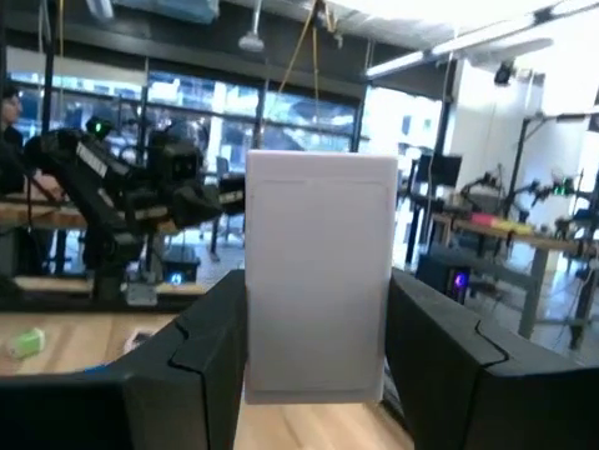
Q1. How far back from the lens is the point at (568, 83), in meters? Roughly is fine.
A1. Roughly 3.91 meters.

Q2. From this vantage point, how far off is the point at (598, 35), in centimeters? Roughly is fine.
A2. Roughly 373 centimeters.

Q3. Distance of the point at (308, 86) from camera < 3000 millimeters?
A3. Nope.

